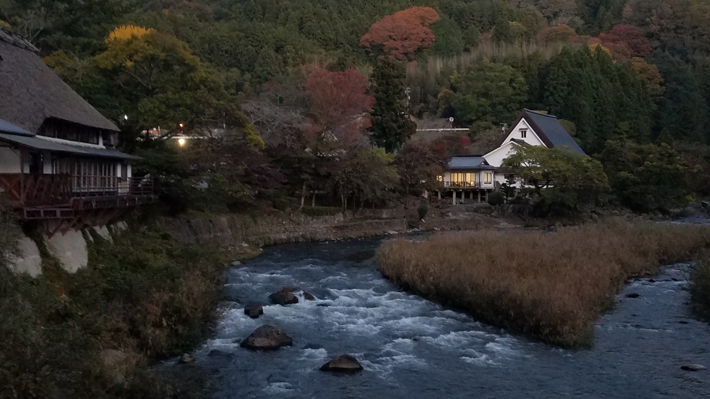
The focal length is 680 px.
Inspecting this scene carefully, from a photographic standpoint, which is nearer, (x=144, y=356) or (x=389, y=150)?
(x=144, y=356)

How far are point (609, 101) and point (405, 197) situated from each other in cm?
2335

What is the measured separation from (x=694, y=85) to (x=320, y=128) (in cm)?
4207

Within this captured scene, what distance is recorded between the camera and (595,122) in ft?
172

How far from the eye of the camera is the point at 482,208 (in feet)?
135

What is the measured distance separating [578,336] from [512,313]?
166cm

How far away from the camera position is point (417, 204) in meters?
39.7

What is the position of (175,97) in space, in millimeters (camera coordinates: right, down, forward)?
(-7114, -4101, 27908)

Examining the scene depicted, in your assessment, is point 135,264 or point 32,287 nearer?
point 32,287

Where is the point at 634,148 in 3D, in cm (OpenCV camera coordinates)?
(1876, -341, 4429)

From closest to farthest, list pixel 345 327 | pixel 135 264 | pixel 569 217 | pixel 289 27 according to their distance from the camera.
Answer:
pixel 345 327, pixel 135 264, pixel 569 217, pixel 289 27

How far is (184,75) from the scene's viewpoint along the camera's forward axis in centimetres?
2906

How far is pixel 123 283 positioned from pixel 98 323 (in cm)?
246

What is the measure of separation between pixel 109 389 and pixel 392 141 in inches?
1339

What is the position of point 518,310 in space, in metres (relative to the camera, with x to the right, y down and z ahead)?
(3.59, 2.42, 14.72)

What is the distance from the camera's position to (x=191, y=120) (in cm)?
2971

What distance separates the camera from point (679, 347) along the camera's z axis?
13527 millimetres

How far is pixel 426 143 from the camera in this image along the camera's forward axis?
43357 millimetres

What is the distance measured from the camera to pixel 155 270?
1657 centimetres

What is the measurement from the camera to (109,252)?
769 inches

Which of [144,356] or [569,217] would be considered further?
[569,217]

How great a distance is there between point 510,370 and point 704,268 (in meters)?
8.69

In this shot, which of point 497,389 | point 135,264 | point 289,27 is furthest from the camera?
point 289,27
